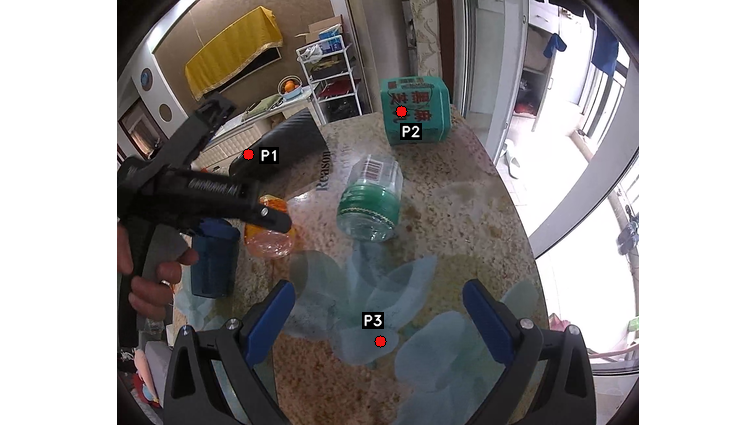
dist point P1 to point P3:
326 mm
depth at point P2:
231 mm
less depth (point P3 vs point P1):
Point P3
